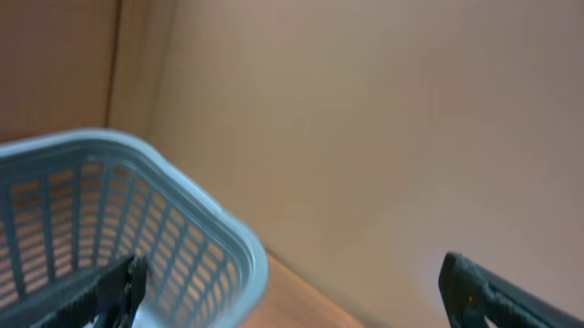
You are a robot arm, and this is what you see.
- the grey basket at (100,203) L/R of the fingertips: Left
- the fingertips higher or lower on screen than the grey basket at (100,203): Lower
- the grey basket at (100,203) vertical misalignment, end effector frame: 0.165 meters down
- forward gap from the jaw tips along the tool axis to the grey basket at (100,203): 0.284 meters
